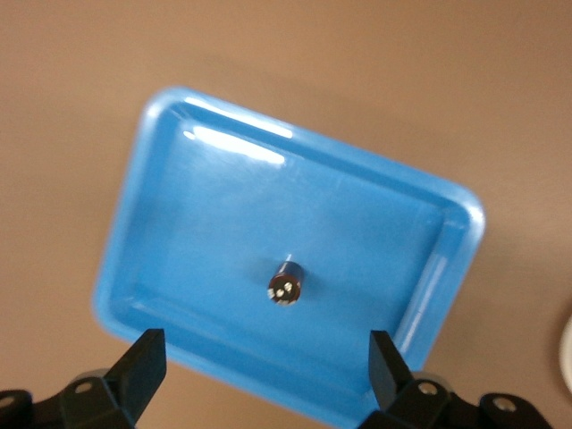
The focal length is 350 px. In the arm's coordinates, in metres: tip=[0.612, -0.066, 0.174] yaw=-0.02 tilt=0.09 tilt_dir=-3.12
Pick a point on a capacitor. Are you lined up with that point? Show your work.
Capacitor: pixel (284, 286)
Spot straight below the gripper: (294, 269)
Offset right in the picture ≈ -0.007 m
Offset up in the picture ≈ -0.011 m
Picture right, in the arm's axes = (cos(yaw), sin(yaw)) = (cos(-0.02), sin(-0.02)) = (1.000, -0.020)
Picture up, in the arm's axes = (-sin(yaw), cos(yaw)) = (0.020, 1.000)
Move = offset right * picture right + offset up * picture up = -0.007 * (1.000, -0.020) + (-0.011) * (0.020, 1.000) = (-0.007, -0.011) m
Goal = tip + move = (0.612, -0.066) + (-0.007, -0.011) = (0.605, -0.077) m
Length of the move = sqrt((-0.007)^2 + (-0.011)^2) = 0.013 m
Lined up (within 0.02 m)? 0.013 < 0.02, so yes
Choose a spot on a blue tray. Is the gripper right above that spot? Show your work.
Blue tray: pixel (235, 191)
Spot straight below the gripper: (294, 269)
Offset right in the picture ≈ -0.060 m
Offset up in the picture ≈ 0.073 m
Picture right, in the arm's axes = (cos(yaw), sin(yaw)) = (cos(-0.02), sin(-0.02)) = (1.000, -0.020)
Picture up, in the arm's axes = (-sin(yaw), cos(yaw)) = (0.020, 1.000)
Move = offset right * picture right + offset up * picture up = -0.060 * (1.000, -0.020) + 0.073 * (0.020, 1.000) = (-0.059, 0.074) m
Goal = tip + move = (0.612, -0.066) + (-0.059, 0.074) = (0.553, 0.008) m
Length of the move = sqrt((-0.059)^2 + 0.074^2) = 0.095 m
Lined up (within 0.02 m)? 0.095 >= 0.02, so no
